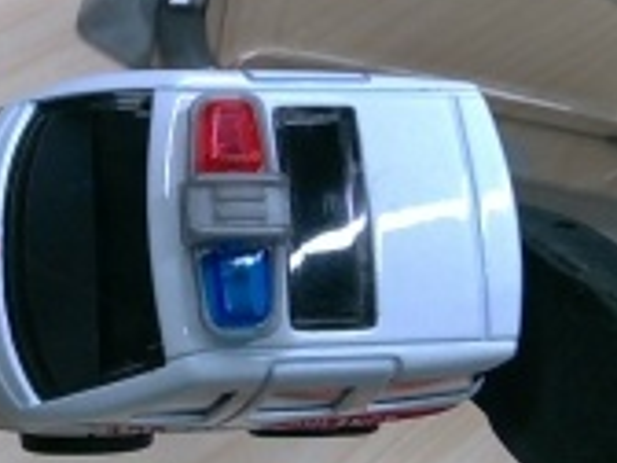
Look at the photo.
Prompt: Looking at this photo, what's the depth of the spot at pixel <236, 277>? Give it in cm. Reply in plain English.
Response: 7.2 cm.

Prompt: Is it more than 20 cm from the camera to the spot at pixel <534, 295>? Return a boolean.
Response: false

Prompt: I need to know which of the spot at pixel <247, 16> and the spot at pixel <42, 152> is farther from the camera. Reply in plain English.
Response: The farther one is the spot at pixel <247, 16>.

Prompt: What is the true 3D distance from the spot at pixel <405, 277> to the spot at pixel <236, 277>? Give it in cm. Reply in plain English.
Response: 1.7 cm

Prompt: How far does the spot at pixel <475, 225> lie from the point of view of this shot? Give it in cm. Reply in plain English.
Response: Roughly 8.4 cm.

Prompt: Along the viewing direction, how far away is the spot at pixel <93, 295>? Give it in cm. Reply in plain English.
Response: About 7.6 cm from the camera.

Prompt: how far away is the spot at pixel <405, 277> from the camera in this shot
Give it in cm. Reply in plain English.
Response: 8.0 cm.

